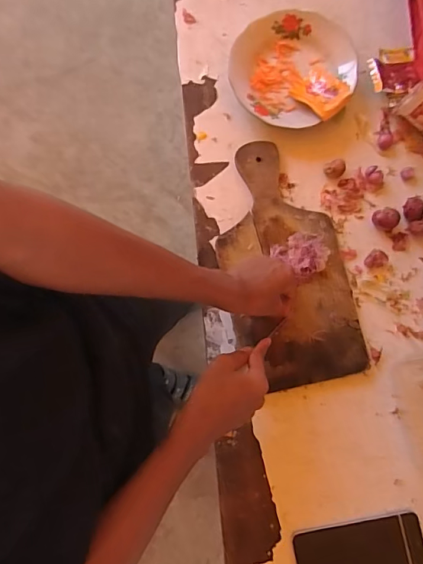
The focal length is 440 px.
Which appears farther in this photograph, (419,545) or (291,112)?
(291,112)

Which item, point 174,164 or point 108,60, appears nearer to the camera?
point 174,164

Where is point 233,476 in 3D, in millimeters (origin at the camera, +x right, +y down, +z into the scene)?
(30, 256, 578)

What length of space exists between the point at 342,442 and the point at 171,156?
44.57 inches

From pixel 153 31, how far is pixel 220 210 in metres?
1.258

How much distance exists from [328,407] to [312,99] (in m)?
0.436

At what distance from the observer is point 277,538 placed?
0.560m

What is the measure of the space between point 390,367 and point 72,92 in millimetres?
1358

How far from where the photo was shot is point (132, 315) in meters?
0.485

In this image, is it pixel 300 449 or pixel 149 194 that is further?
pixel 149 194

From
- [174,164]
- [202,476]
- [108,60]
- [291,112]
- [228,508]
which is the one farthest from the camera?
[108,60]

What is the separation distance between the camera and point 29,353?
35.0cm

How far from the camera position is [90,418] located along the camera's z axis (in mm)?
366

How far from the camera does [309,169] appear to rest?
65.0 centimetres

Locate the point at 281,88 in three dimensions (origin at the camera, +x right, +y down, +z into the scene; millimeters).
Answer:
(105, -289, 672)

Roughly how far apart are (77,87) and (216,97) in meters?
1.093

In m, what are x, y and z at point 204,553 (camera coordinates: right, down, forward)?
(-0.020, 0.781, 1.257)

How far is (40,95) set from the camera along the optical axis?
1538 millimetres

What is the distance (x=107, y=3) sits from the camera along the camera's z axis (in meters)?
1.697

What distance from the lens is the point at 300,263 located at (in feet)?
1.986

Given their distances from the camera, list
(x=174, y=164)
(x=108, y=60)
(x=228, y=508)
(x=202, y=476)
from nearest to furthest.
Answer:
(x=228, y=508) < (x=202, y=476) < (x=174, y=164) < (x=108, y=60)

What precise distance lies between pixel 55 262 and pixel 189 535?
1205mm

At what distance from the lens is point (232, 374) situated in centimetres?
48.9
